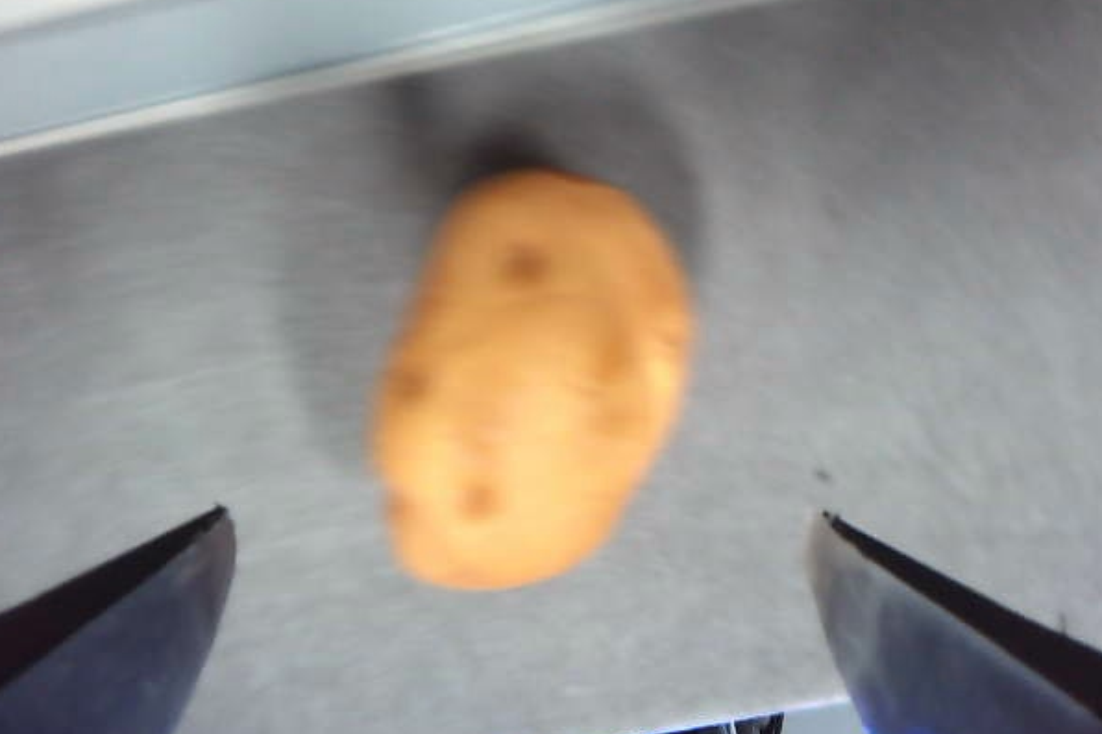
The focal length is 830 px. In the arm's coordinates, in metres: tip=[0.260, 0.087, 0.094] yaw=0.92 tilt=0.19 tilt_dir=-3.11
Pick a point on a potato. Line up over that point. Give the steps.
Potato: at (533, 376)
Spot straight below the gripper: (560, 443)
Error right in the picture ≈ -0.005 m
Error up in the picture ≈ 0.015 m
Picture right, in the arm's axes = (cos(yaw), sin(yaw)) = (cos(0.92), sin(0.92)) = (0.606, 0.796)
Picture up, in the arm's axes = (-sin(yaw), cos(yaw)) = (-0.796, 0.606)
Move = error right × picture right + error up × picture up = -0.005 × (0.606, 0.796) + 0.015 × (-0.796, 0.606) = (-0.015, 0.005) m
Target = tip + move = (0.260, 0.087) + (-0.015, 0.005) = (0.245, 0.092) m
Distance to move = √((-0.015)² + 0.005²) = 0.016 m
Lined up already (within 0.02 m)? 0.016 < 0.02, so yes
